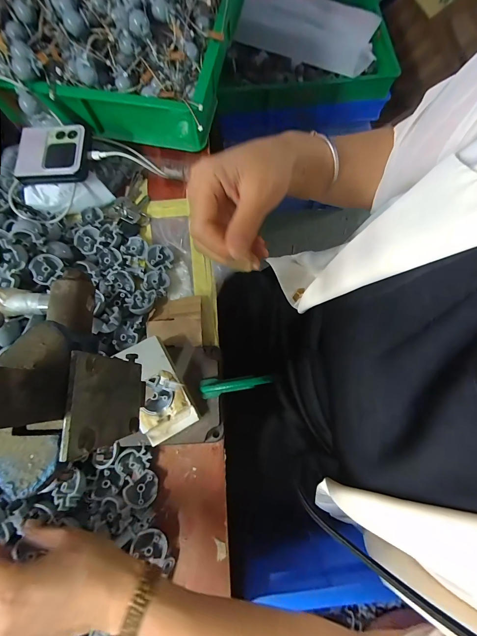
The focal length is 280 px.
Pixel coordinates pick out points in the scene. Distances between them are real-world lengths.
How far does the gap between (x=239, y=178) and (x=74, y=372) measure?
0.17 m

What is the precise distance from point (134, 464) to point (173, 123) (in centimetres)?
46.5

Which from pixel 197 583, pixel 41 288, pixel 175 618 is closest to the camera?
pixel 175 618

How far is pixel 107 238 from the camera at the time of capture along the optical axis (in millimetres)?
400

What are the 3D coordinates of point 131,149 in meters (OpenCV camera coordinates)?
(-0.171, -0.268, 0.453)

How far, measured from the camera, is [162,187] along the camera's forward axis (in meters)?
0.45

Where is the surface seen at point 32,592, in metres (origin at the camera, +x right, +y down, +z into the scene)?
(-0.155, 0.207, 0.214)

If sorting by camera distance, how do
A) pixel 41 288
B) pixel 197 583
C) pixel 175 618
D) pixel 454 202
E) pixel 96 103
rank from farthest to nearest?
pixel 96 103 > pixel 41 288 > pixel 197 583 > pixel 175 618 > pixel 454 202

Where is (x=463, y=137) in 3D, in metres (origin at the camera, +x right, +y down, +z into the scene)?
(0.162, -0.130, 0.205)

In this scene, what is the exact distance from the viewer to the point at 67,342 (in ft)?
0.48

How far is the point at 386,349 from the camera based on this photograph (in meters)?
0.22

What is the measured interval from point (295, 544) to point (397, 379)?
33.5 centimetres

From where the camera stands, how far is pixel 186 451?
1.139 feet

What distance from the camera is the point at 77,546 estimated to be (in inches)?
9.43

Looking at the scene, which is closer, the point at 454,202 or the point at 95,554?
the point at 454,202

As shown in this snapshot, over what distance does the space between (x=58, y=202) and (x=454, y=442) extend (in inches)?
20.39

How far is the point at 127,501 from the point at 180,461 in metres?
0.07

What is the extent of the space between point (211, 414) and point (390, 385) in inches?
7.68

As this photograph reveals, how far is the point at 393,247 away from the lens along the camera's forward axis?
8.15 inches

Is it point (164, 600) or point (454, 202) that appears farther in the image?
point (164, 600)

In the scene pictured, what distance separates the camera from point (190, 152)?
1.502ft

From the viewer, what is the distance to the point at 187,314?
372 millimetres

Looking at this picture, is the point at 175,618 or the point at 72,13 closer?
the point at 175,618
